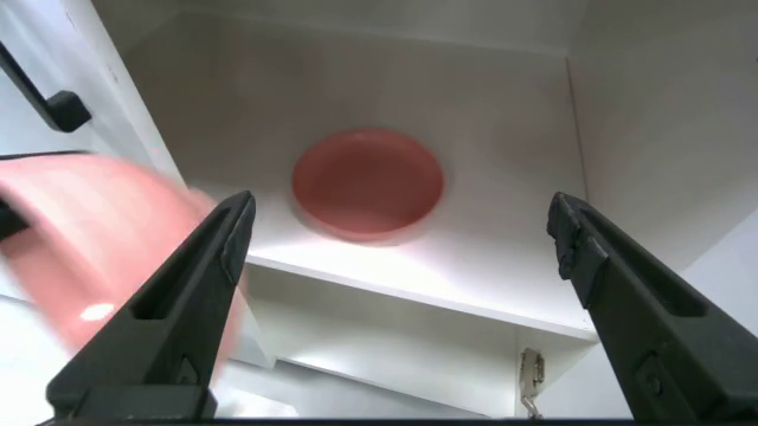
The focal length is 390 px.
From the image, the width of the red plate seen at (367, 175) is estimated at 148 mm.
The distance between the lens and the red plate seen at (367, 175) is 421 mm.
